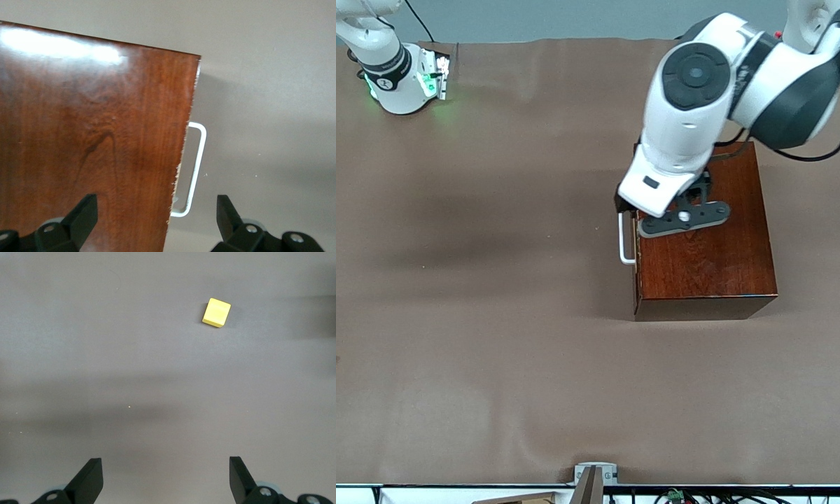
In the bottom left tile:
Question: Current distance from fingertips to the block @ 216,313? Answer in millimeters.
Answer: 409

